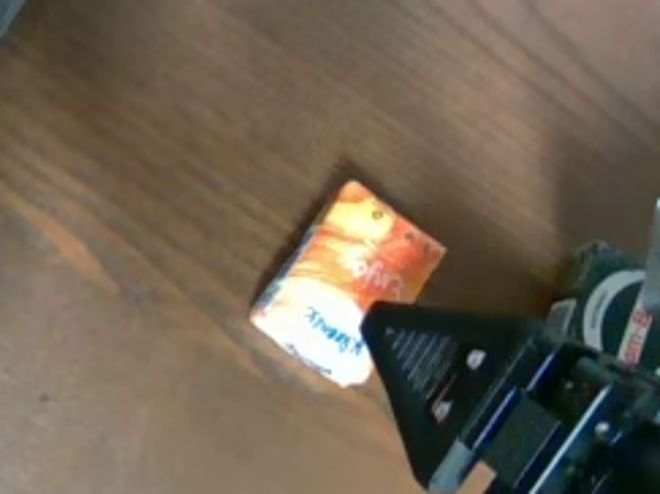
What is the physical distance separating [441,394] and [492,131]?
17.7cm

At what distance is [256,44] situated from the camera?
0.420 m

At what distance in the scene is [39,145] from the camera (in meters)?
0.374

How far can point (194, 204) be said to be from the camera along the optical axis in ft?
1.294

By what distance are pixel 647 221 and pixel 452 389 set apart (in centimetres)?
20.4

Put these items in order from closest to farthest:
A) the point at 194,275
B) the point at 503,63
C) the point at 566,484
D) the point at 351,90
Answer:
the point at 566,484 → the point at 194,275 → the point at 351,90 → the point at 503,63

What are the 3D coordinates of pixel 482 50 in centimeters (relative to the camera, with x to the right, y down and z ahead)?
(7.1, -9.6, 46.3)

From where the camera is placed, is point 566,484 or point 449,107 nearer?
point 566,484

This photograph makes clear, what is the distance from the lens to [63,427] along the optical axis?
1.164 feet

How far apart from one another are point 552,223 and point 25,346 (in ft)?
0.850

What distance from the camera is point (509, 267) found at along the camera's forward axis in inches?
17.55

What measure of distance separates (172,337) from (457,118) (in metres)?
0.178

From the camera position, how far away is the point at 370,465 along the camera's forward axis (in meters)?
0.402

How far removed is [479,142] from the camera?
1.486 ft

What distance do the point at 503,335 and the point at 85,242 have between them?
17.9cm

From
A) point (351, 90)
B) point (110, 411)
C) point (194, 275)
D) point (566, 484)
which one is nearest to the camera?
point (566, 484)

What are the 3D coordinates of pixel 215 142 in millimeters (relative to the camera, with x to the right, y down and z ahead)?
(-53, -47, 404)

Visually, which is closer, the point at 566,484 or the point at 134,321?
the point at 566,484

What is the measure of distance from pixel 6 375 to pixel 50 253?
5.6cm

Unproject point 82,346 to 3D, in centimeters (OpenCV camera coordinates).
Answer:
(-10.5, 4.2, 36.4)

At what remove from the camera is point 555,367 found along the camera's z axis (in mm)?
291

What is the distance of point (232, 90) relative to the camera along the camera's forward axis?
1.350 feet

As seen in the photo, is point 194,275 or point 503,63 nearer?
point 194,275
